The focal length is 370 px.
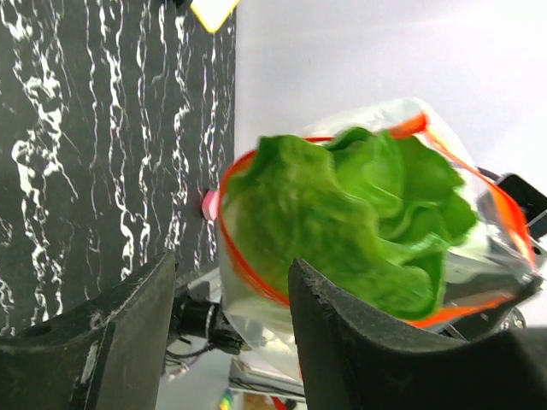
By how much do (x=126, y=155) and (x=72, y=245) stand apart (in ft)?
0.454

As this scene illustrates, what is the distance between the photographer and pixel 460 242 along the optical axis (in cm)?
18.7

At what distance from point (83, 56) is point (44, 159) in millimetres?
126

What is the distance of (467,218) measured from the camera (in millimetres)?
185

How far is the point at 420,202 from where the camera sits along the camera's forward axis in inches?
7.27

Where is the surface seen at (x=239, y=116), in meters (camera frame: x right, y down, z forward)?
(-0.078, -0.200, 0.835)

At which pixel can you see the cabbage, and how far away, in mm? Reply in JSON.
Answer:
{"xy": [341, 214], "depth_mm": 167}

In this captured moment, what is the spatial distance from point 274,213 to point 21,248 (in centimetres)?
28.3

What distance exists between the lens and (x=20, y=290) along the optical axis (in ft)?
1.067

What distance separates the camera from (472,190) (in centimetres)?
21.0

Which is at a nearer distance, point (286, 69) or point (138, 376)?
point (138, 376)

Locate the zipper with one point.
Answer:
[241,257]

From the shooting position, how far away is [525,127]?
2.337 ft

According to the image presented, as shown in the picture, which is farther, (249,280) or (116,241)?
(116,241)

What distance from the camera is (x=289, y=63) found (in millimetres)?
814

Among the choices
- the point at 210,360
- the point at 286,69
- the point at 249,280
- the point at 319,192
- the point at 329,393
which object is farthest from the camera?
the point at 286,69

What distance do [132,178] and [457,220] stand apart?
406mm

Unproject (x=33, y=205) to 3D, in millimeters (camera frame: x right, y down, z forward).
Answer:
(-233, 0, 335)

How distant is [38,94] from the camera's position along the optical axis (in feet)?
1.092
